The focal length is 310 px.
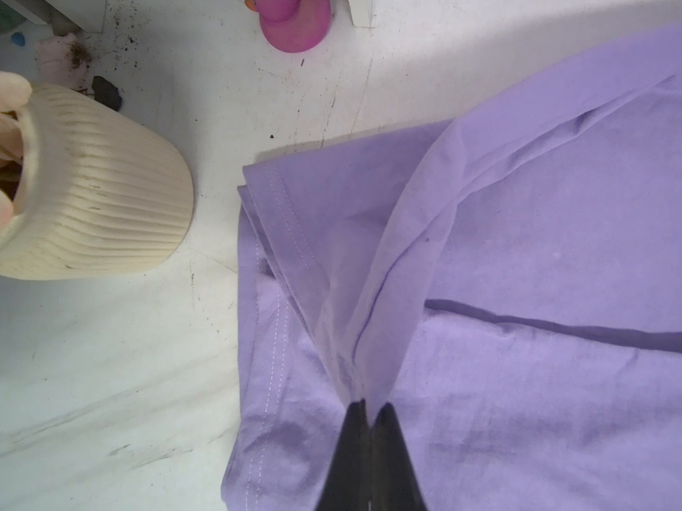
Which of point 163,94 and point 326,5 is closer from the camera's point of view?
point 326,5

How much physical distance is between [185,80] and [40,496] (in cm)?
29.2

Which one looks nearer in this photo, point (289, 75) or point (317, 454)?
point (317, 454)

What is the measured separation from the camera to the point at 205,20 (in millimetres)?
242

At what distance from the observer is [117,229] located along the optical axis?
7.17 inches

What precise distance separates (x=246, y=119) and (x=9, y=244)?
13.8cm

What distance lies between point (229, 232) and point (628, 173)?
25.6 centimetres

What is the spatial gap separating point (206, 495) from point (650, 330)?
28.9 centimetres

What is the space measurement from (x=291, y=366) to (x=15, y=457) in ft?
0.711

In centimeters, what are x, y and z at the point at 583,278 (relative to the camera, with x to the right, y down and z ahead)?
(14.3, 1.3, 16.9)

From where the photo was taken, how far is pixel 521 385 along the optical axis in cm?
17.2

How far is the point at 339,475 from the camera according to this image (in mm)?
69

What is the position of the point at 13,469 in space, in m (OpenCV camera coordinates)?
(-0.228, 0.141, 0.253)

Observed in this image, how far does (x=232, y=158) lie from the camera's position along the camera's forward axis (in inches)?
9.06

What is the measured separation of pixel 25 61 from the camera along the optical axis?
0.274 meters

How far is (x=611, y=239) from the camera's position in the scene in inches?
6.58

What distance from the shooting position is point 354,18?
0.206 m

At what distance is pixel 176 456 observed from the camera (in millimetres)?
227

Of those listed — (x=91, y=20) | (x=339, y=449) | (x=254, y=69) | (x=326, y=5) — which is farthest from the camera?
(x=91, y=20)

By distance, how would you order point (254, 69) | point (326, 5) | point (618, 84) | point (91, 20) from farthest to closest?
point (91, 20), point (254, 69), point (326, 5), point (618, 84)

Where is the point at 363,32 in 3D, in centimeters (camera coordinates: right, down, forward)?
(1.6, -14.7, 21.3)

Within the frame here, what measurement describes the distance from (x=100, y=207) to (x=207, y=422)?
5.53 inches

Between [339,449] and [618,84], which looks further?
[618,84]
